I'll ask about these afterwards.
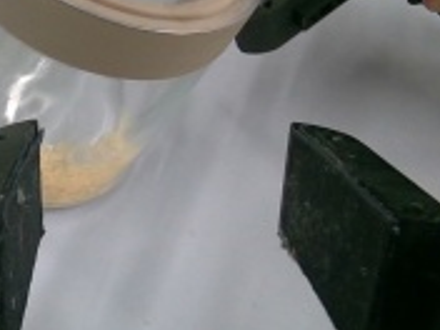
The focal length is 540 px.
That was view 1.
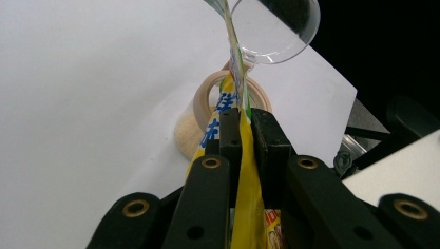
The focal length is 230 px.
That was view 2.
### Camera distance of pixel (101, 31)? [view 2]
29.4 cm.

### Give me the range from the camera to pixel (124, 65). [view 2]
28.9 cm.

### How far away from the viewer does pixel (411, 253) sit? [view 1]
7.7 cm.

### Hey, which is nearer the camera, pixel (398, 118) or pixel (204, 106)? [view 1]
Pixel (204, 106).

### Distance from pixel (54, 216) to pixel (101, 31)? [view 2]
22.2 cm.

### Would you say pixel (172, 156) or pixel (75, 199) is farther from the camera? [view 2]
Pixel (172, 156).

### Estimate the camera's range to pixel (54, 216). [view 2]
20.5 cm.

